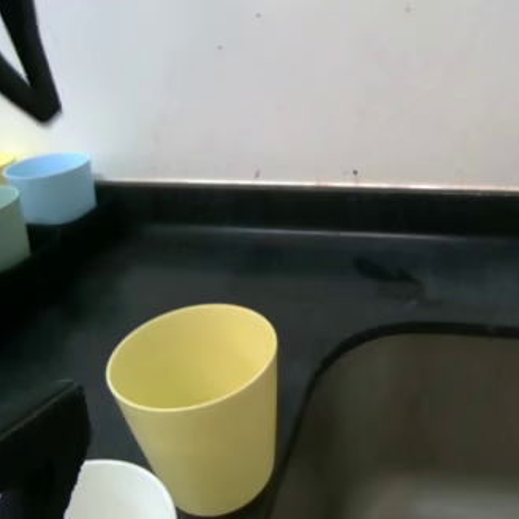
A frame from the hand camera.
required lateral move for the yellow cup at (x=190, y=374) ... Left
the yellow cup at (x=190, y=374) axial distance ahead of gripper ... 13.8 cm
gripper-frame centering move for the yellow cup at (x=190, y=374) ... 8.1 cm left, 11.8 cm down
